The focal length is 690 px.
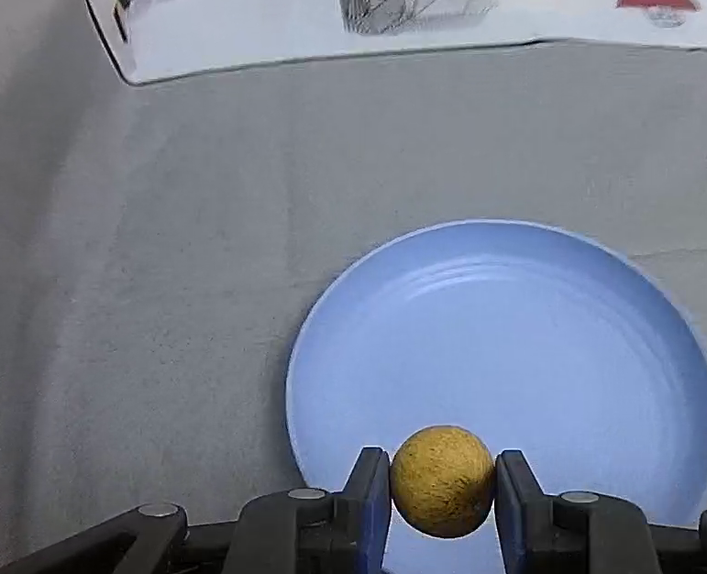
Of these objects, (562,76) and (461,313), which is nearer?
(461,313)

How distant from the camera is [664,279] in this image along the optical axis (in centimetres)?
34.9

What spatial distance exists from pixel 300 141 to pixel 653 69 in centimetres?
27.2

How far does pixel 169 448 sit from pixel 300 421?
0.068m

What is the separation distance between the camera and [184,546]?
0.312 ft

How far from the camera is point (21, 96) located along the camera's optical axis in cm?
32.4

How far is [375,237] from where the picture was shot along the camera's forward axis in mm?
376

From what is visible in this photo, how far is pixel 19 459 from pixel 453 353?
0.699ft

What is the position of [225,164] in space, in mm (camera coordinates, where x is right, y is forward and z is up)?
(-82, 421, 77)

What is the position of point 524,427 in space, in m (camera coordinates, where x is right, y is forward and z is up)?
(0.076, 0.296, -0.064)

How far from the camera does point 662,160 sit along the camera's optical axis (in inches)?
15.96

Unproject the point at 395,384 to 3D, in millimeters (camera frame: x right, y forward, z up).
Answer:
(19, 312, -45)

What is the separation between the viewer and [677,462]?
0.892 feet

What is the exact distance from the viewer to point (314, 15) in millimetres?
511

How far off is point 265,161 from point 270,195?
0.030 metres

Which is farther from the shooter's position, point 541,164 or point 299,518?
point 541,164

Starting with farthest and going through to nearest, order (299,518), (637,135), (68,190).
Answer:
(637,135), (68,190), (299,518)

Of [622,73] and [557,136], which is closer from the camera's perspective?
[557,136]

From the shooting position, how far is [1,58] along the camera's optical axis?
12.17 inches

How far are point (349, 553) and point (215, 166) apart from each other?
1.160ft

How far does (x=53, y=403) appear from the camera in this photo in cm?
31.7

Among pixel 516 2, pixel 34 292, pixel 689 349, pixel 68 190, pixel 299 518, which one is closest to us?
pixel 299 518

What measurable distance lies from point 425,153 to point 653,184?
145mm
